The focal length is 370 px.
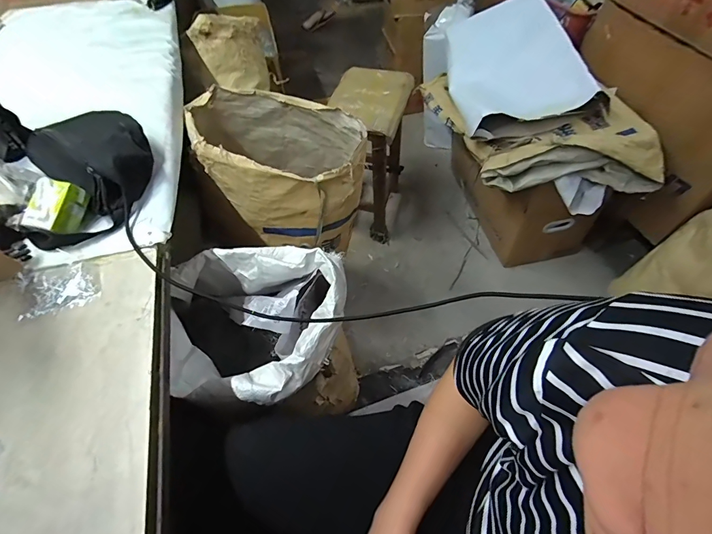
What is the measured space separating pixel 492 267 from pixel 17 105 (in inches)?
57.94

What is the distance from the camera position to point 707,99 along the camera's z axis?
0.92 m

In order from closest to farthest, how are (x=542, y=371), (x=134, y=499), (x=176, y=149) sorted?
(x=542, y=371), (x=134, y=499), (x=176, y=149)

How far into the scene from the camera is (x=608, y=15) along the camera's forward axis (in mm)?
1209

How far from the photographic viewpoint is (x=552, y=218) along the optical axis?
1253 millimetres

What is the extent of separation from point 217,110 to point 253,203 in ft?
0.96

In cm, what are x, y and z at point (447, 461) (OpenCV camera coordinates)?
(10.0, 21.5, 41.2)

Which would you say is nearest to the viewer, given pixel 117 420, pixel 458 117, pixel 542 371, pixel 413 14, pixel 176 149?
pixel 542 371

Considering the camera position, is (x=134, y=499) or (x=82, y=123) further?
(x=82, y=123)

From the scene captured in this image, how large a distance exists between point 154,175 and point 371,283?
92.6 centimetres

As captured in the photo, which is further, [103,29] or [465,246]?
[465,246]

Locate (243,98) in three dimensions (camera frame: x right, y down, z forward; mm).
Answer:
(-268, -404, 896)

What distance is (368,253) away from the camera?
1540 millimetres

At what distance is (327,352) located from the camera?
57.6cm

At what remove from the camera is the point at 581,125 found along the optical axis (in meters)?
1.06

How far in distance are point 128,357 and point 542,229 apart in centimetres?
128.6

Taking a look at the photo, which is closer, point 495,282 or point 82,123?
point 82,123

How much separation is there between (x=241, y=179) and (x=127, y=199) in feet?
0.79

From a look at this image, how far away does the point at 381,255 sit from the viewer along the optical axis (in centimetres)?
155.9

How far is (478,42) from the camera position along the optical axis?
53.22 inches

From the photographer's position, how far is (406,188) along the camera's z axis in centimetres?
187.9

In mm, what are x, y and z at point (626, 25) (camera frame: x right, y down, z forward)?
(830, -742, 1150)

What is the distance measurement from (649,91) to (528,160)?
373 millimetres
